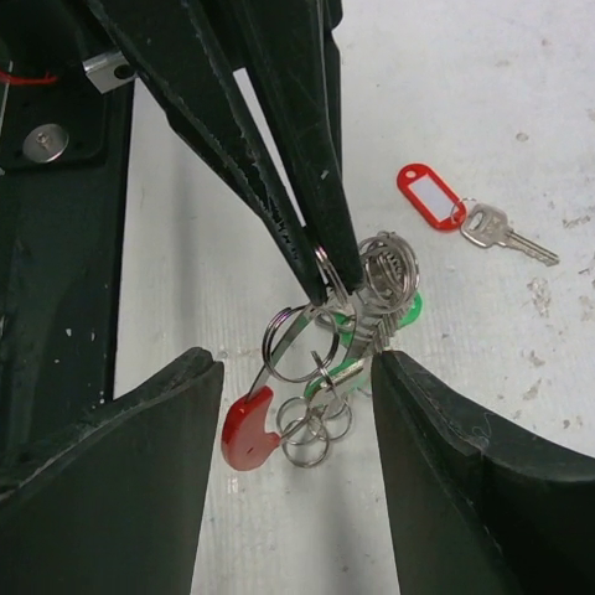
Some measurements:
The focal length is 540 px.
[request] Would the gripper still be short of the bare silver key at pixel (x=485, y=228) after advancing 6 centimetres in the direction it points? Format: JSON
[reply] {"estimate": true}
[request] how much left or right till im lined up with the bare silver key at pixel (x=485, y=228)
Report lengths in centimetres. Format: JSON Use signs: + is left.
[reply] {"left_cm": -10.2}
